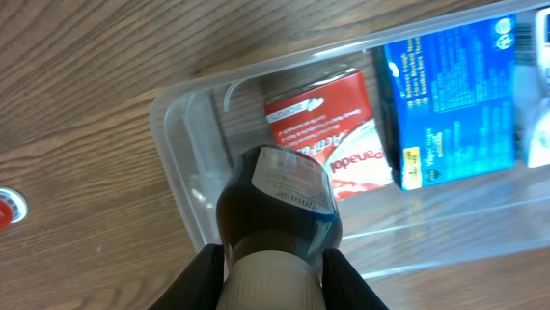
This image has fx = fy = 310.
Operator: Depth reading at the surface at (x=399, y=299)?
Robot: It's roughly 0.325 metres from the lens.
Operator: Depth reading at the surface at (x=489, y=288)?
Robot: It's roughly 0.320 metres from the lens.
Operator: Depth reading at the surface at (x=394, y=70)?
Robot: It's roughly 0.203 metres from the lens.
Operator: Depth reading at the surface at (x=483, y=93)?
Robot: It's roughly 0.206 metres from the lens.
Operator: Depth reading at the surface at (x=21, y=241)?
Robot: It's roughly 0.293 metres from the lens.
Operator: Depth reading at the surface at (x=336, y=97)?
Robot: It's roughly 0.216 metres from the lens.
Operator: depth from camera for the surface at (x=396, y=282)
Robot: 0.316 metres.
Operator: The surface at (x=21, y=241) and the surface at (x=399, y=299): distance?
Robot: Best guess: 0.377 metres.
